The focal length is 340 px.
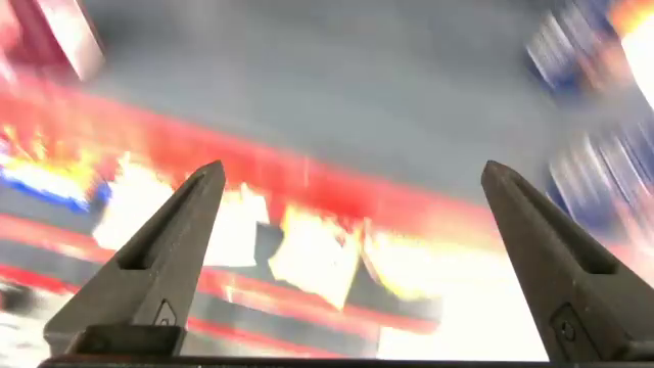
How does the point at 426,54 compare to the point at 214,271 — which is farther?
the point at 214,271

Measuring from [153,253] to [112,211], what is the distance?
604mm

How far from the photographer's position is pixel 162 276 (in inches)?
3.15

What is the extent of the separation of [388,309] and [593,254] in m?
0.570

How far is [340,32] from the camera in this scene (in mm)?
307

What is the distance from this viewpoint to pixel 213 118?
230 millimetres

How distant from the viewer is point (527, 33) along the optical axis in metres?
0.367

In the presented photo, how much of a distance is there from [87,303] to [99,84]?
208 millimetres

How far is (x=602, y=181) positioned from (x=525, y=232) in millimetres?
177

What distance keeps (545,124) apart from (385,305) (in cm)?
42.1

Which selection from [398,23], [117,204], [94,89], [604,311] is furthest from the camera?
[117,204]

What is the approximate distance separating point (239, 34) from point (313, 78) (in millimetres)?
75

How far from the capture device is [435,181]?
24.0cm

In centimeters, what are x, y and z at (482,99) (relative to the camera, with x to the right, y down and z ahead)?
(13.7, -7.5, 29.7)

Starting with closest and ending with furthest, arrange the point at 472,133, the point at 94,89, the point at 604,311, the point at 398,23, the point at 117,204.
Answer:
the point at 604,311, the point at 94,89, the point at 472,133, the point at 398,23, the point at 117,204

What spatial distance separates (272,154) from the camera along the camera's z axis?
0.226 metres

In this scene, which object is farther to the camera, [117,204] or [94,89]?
[117,204]

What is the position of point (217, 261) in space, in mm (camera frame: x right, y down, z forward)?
(-193, 133, 588)

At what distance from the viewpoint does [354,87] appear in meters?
0.274

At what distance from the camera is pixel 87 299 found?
0.227 ft

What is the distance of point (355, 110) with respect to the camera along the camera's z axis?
260 mm

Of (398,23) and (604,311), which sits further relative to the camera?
(398,23)

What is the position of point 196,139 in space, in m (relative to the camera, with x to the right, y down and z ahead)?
(-0.086, -0.030, 0.221)
